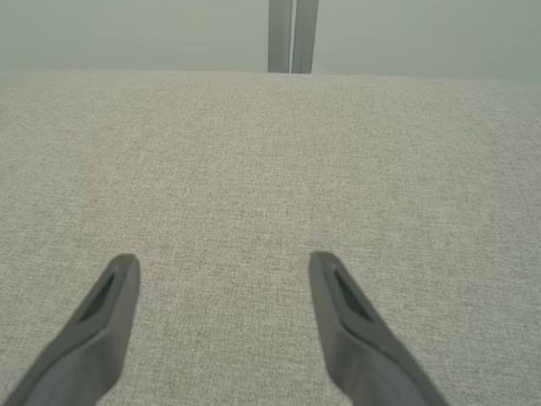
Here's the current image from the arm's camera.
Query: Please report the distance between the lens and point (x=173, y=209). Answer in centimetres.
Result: 26.4 centimetres
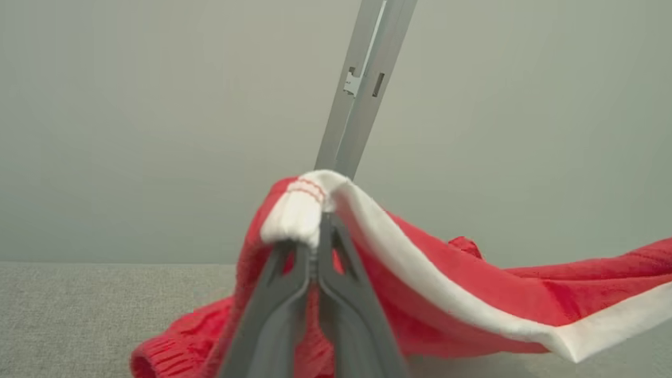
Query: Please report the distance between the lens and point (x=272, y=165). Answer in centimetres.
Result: 57.9 centimetres
